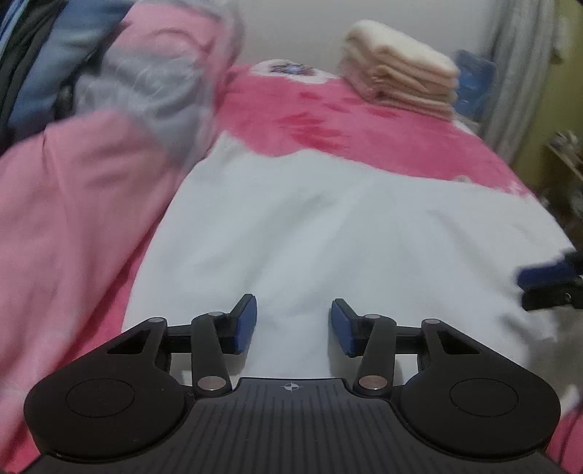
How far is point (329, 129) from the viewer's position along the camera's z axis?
372mm

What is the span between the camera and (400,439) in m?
0.043

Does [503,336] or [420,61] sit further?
[420,61]

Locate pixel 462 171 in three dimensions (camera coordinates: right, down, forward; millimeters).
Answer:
(250, -103, 339)

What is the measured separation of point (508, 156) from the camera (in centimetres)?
113.6

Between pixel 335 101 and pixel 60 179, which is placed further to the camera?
pixel 335 101

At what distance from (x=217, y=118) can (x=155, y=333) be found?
0.345 metres

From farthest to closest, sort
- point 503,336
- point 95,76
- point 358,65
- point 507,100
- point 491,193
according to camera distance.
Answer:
point 507,100
point 358,65
point 491,193
point 95,76
point 503,336

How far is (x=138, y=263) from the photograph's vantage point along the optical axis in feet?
0.571

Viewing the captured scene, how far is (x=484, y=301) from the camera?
17.3 centimetres

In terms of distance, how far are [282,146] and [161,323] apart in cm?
27.0

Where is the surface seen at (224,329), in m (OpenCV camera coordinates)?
(-0.027, 0.034, 0.102)

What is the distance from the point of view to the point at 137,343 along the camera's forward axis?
0.248ft

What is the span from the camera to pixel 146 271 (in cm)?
15.0

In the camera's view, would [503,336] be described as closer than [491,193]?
Yes

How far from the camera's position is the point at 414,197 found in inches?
9.90

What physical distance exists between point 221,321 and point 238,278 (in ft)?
0.203

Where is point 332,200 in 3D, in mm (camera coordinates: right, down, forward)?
(34, -36, 233)

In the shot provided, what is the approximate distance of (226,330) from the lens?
0.332 feet

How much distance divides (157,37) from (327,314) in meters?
0.324

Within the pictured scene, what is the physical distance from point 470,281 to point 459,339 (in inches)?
5.61

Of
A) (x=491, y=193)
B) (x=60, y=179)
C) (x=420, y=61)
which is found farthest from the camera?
(x=420, y=61)

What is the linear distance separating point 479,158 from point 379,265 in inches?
15.26
